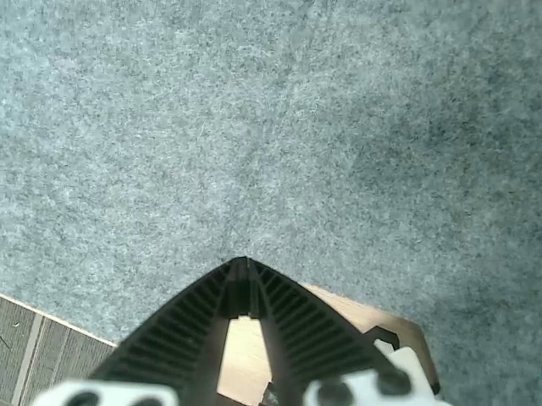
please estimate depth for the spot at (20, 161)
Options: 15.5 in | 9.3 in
9.3 in
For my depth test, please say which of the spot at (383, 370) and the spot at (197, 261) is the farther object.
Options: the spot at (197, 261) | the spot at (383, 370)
the spot at (197, 261)
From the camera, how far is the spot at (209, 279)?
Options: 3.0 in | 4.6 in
4.6 in
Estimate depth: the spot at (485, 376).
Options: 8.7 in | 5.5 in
8.7 in
